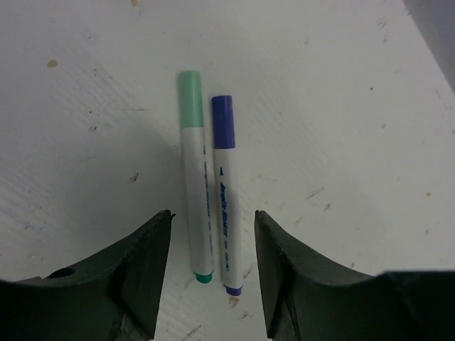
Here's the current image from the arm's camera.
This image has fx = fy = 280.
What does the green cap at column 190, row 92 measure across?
1.2 cm
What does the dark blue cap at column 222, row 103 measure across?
1.2 cm
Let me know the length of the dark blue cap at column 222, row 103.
3.0 cm
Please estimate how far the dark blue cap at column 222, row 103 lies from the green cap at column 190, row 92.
1.9 cm
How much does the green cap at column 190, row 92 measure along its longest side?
3.0 cm
